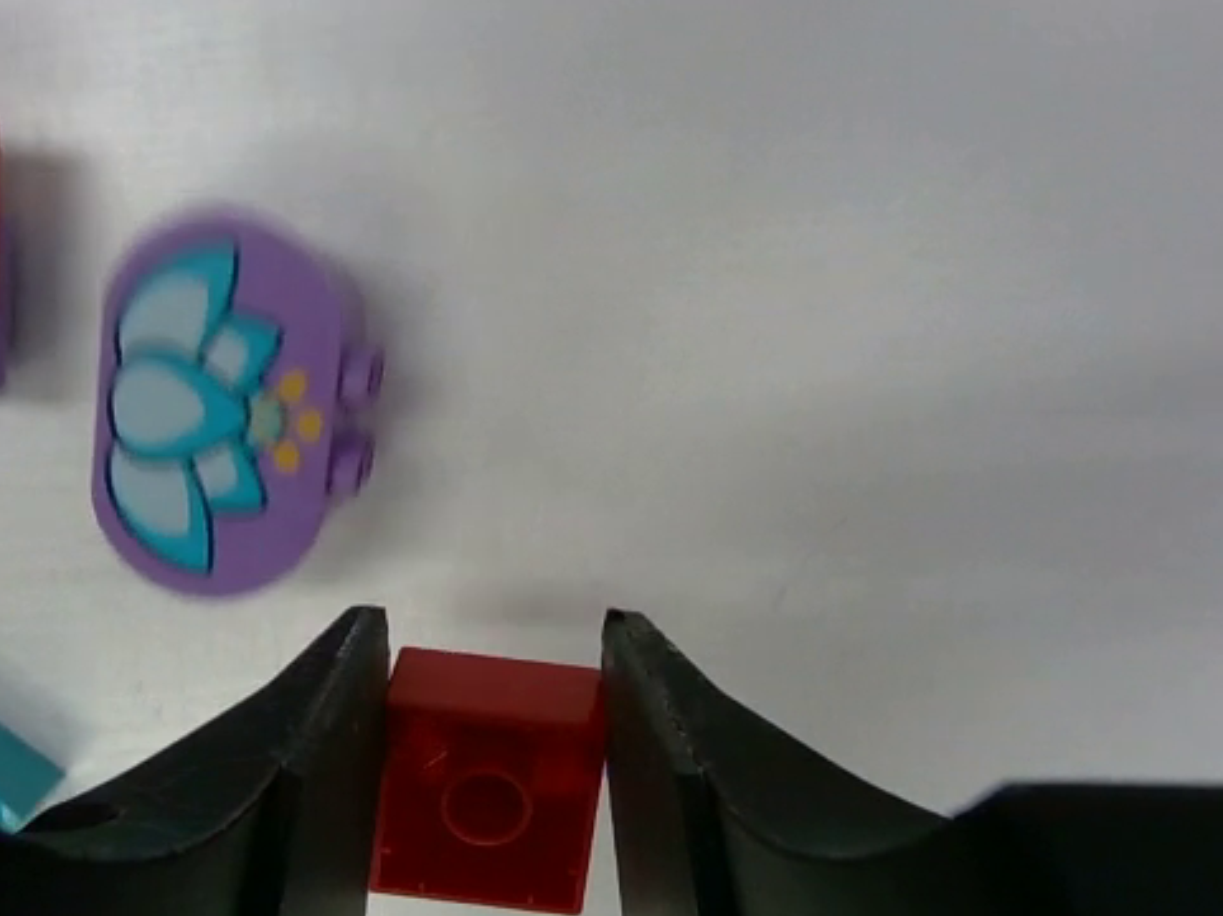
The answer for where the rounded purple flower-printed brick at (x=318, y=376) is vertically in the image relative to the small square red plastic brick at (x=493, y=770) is up.
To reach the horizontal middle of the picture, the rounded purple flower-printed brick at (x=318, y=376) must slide right.
